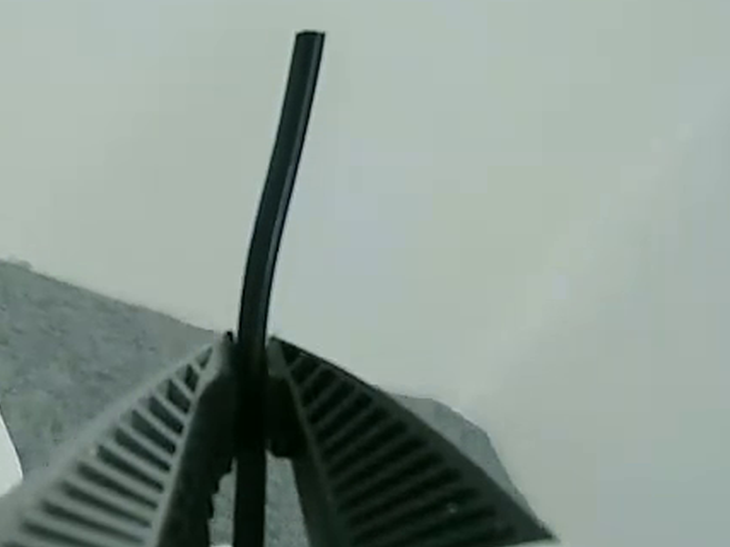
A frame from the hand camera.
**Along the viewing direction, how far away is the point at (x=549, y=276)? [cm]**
74.6 centimetres

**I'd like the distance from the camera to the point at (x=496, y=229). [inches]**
26.7 inches

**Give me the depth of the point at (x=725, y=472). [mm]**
646 millimetres

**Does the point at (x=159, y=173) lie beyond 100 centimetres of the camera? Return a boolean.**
False

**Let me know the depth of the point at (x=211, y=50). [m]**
0.471 metres

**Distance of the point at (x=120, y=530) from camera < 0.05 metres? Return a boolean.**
False

